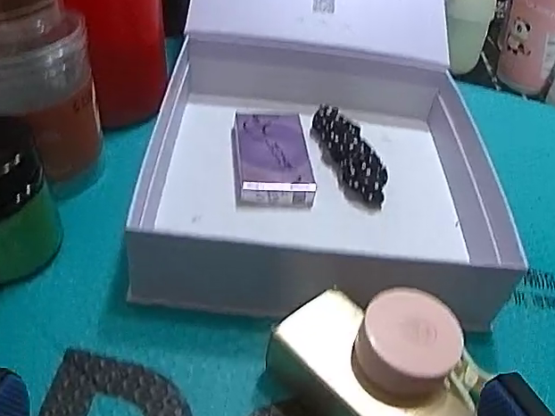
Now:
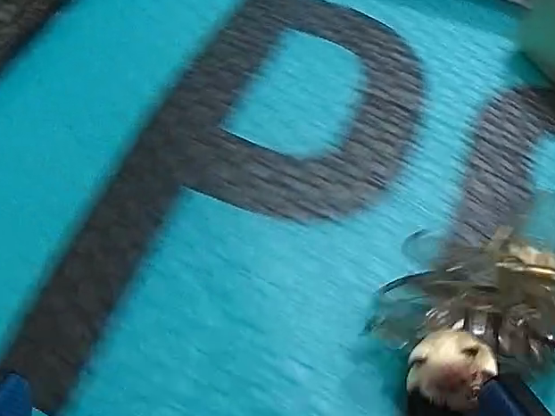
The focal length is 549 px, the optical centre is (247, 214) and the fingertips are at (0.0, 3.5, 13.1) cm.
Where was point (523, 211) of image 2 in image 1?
out of view
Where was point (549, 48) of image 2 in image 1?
[286, 374]
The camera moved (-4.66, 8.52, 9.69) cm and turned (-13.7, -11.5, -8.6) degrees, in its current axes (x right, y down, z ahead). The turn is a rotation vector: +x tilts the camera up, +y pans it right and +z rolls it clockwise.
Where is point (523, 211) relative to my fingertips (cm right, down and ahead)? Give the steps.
Same point in image 1: out of view, so can't triangulate
Estimated depth ~ 15.4 cm
Right of the camera ~ 8.5 cm
Down from the camera ~ -0.1 cm
Offset = (right, down, depth) - fingertips = (8.5, -0.1, 15.4) - (0.0, 3.5, 13.1) = (8.5, -3.6, 2.3) cm
Between the fingers? no
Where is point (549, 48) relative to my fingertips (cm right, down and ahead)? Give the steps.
Same point in image 1: (286, 374)
Lens distortion: too large to triangulate
Estimated depth ~ 17.8 cm
Right of the camera ~ 11.4 cm
Down from the camera ~ -6.3 cm
Offset = (right, down, depth) - fingertips = (11.4, -6.3, 17.8) - (0.0, 3.5, 13.1) = (11.4, -9.8, 4.7) cm
Between the fingers? no
